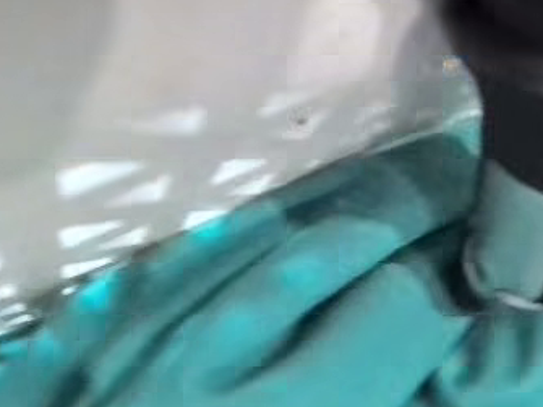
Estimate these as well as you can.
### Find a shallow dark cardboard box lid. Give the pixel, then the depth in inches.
shallow dark cardboard box lid not visible

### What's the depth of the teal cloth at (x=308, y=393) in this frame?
3.3 in

